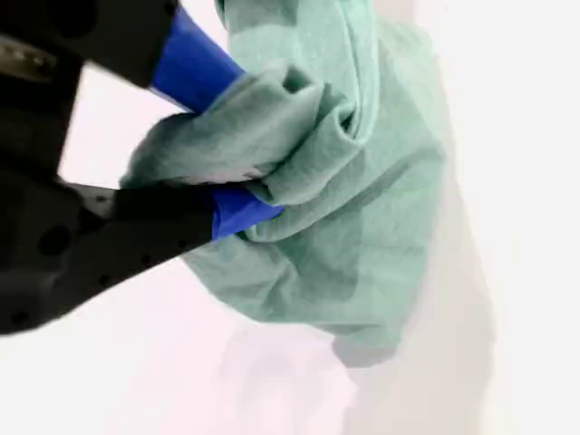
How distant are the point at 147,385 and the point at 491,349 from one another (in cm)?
22.4

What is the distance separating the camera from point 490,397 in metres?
0.12

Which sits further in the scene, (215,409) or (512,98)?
(215,409)

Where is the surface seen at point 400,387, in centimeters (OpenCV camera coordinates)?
(4.4, 6.8, 14.5)

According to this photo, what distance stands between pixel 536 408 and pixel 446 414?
30mm

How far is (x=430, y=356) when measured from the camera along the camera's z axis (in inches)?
5.48

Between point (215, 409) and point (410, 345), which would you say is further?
point (215, 409)

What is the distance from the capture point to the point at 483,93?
0.477 feet

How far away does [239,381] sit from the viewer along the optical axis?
0.654 ft

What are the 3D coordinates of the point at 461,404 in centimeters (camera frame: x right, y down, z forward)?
(6.2, 6.7, 12.9)

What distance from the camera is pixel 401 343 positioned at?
0.483 feet

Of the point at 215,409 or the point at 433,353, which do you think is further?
the point at 215,409

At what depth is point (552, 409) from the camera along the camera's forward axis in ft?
0.37

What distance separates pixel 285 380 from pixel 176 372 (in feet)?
0.30

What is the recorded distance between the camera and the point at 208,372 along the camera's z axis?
0.21 metres

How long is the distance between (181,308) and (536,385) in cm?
20.0

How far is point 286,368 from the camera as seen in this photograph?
18.3 centimetres

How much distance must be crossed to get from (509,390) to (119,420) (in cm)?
25.9

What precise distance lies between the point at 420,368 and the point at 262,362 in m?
0.09

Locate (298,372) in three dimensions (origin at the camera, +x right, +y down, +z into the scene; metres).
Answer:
(0.003, 0.075, 0.178)

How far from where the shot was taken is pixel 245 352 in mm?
202
